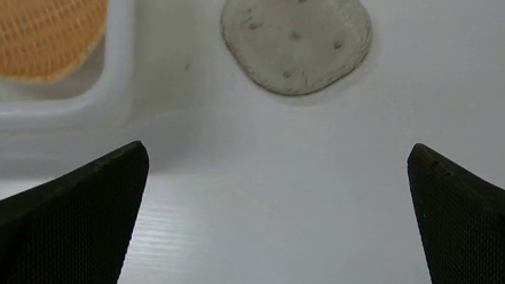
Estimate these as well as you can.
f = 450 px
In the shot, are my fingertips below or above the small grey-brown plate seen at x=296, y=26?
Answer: below
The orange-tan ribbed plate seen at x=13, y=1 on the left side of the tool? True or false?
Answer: true
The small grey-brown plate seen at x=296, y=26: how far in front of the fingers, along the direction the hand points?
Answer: 27.6cm
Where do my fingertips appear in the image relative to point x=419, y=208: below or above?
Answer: above
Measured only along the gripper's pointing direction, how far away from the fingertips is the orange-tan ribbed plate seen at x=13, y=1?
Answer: 27.7cm
